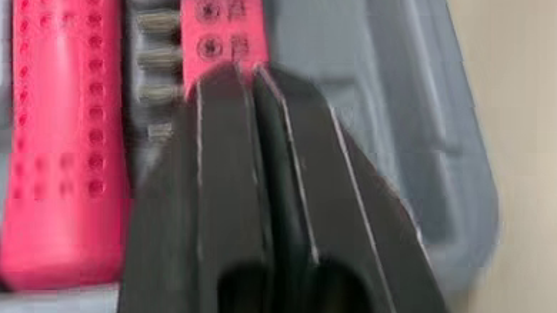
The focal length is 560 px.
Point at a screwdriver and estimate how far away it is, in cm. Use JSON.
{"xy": [66, 206], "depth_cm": 8.9}
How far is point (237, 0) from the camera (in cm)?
10.6
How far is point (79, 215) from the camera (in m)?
0.089
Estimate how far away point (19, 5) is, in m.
0.106
